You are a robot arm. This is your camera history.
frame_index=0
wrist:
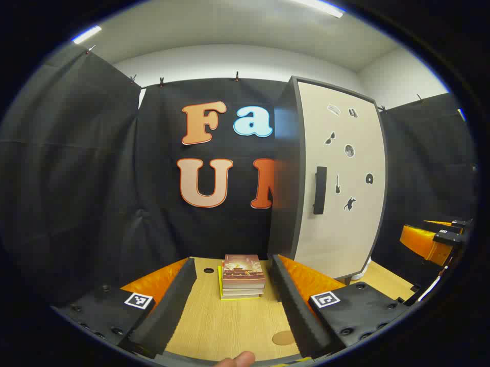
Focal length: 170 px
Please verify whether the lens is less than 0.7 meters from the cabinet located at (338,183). Yes.
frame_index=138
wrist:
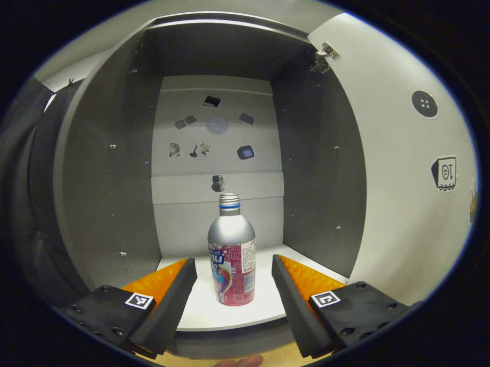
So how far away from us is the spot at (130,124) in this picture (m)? 0.219 meters.
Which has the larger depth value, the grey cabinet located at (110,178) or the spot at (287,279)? The grey cabinet located at (110,178).
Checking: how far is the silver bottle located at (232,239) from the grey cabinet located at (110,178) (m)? 0.189 meters.
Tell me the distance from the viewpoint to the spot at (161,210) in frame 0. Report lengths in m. 0.887 meters.
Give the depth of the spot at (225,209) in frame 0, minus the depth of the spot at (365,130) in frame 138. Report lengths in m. 0.726 meters.
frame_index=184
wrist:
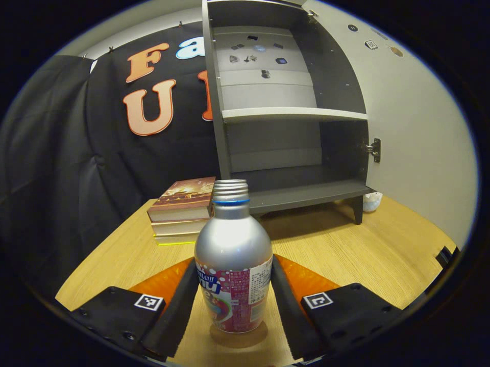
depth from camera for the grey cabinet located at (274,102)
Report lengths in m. 0.513 meters.
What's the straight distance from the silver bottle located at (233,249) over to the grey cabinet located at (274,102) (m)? 0.579 meters.
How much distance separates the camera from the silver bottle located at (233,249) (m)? 0.095 meters.
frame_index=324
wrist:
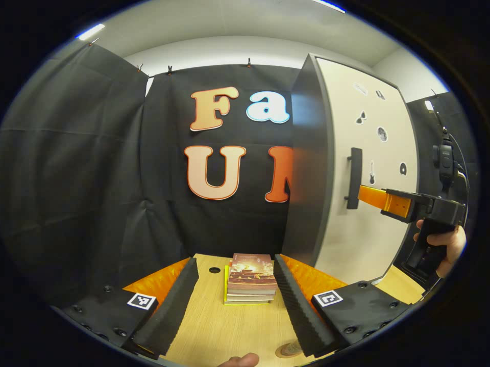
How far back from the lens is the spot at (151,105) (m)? 0.768 meters.
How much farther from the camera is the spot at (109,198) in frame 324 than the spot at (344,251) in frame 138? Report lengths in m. 0.320 meters.
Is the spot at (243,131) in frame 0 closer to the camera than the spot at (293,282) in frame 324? No.
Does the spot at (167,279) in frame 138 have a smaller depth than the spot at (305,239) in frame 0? Yes.
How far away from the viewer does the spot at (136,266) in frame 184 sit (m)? 0.286 meters.
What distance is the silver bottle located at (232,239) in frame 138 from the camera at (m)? 0.180 meters.
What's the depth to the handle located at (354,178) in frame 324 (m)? 0.286 meters.
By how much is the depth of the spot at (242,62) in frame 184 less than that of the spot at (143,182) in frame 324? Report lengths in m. 0.299 meters.
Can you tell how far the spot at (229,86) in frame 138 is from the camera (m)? 0.429 meters.
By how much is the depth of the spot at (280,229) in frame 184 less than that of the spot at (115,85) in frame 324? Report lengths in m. 0.075 meters.
